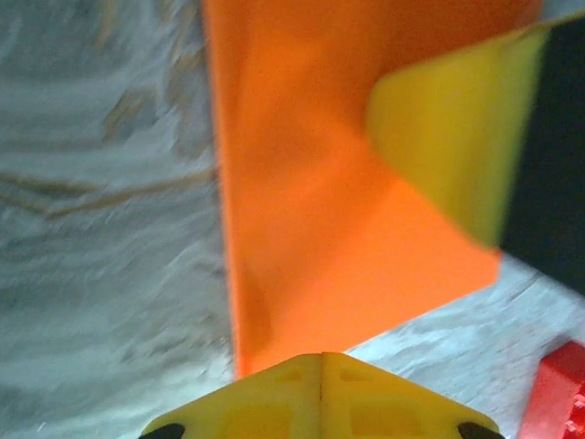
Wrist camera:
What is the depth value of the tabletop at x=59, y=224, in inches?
Its depth is about 2.9 inches.
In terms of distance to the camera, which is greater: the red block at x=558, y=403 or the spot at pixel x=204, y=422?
I think the red block at x=558, y=403.
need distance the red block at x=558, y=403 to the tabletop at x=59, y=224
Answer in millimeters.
~220 millimeters
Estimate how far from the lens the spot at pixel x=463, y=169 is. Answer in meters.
I'd estimate 0.074 meters.
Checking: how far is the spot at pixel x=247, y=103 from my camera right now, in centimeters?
It's roughly 8.2 centimeters from the lens.
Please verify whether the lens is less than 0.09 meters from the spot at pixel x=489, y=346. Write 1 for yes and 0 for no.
0
